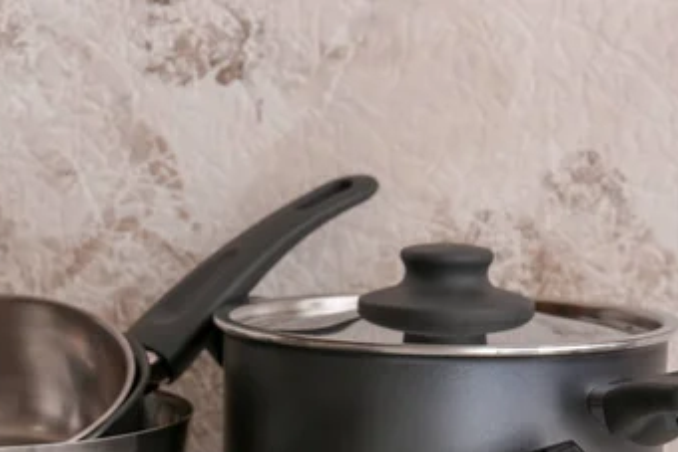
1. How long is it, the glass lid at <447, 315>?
20.2 cm
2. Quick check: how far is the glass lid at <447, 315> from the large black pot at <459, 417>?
5.4 cm
